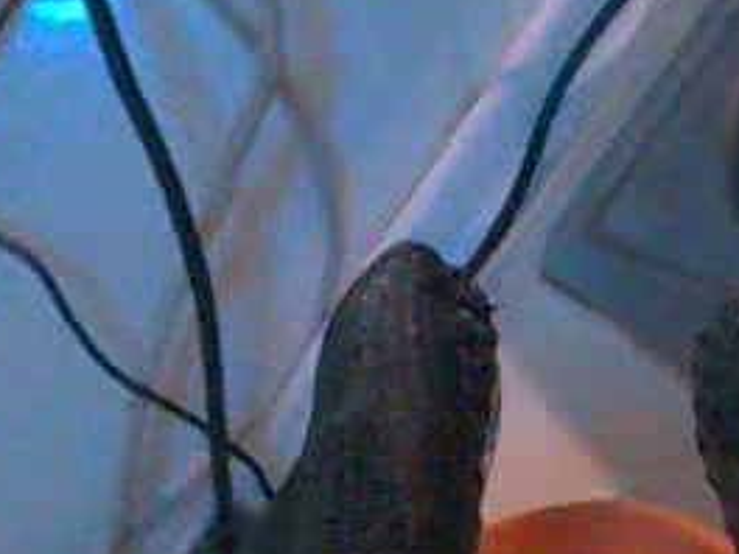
Is the surface at <726, 258> nearer the camera than the surface at <410, 96>, or is it the reverse? Answer: surface at <726, 258>
Is the surface at <99, 547> nearer the camera than the surface at <300, 468>, or is it the reverse? Answer: surface at <300, 468>
Is the surface at <236, 236> nearer the camera than the surface at <401, 418>, or is it the reverse? Answer: surface at <401, 418>
